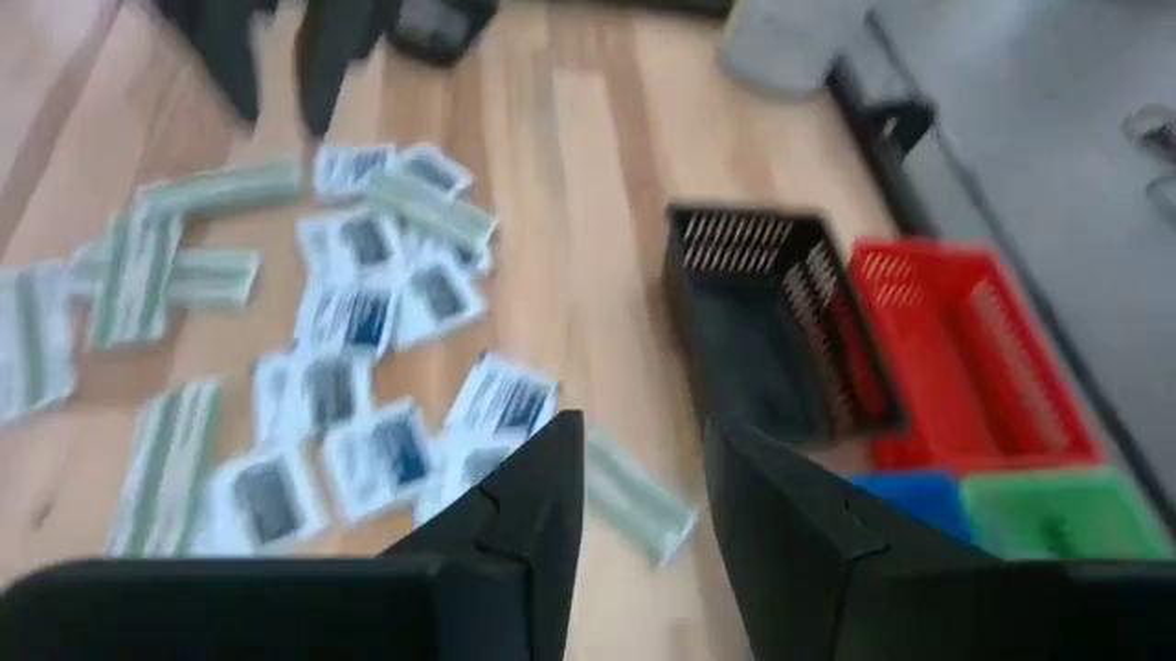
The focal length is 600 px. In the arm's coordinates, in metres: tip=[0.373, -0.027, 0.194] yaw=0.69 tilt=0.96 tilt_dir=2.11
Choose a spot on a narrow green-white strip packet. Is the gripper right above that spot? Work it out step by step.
Narrow green-white strip packet: pixel (153, 531)
Going straight down, the gripper lands at: (514, 609)
Offset right in the image ≈ -0.161 m
Offset up in the image ≈ 0.025 m
Image right, in the arm's axes = (cos(yaw), sin(yaw)) = (cos(0.69), sin(0.69)) = (0.771, 0.637)
Image up, in the arm's axes = (-sin(yaw), cos(yaw)) = (-0.637, 0.771)
Move = offset right × image right + offset up × image up = -0.161 × (0.771, 0.637) + 0.025 × (-0.637, 0.771) = (-0.140, -0.083) m
New position = tip + move = (0.373, -0.027) + (-0.140, -0.083) = (0.233, -0.110) m
Length of the move = √((-0.140)² + (-0.083)²) = 0.163 m
Lined up (within 0.02 m)? 0.163 ≥ 0.02, so no
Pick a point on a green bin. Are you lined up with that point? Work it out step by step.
Green bin: pixel (1051, 515)
Going straight down, the gripper lands at: (514, 609)
Offset right in the image ≈ 0.310 m
Offset up in the image ≈ 0.059 m
Image right, in the arm's axes = (cos(yaw), sin(yaw)) = (cos(0.69), sin(0.69)) = (0.771, 0.637)
Image up, in the arm's axes = (-sin(yaw), cos(yaw)) = (-0.637, 0.771)
Move = offset right × image right + offset up × image up = 0.310 × (0.771, 0.637) + 0.059 × (-0.637, 0.771) = (0.201, 0.243) m
New position = tip + move = (0.373, -0.027) + (0.201, 0.243) = (0.574, 0.216) m
Length of the move = √(0.201² + 0.243²) = 0.315 m
Lined up (within 0.02 m)? 0.315 ≥ 0.02, so no
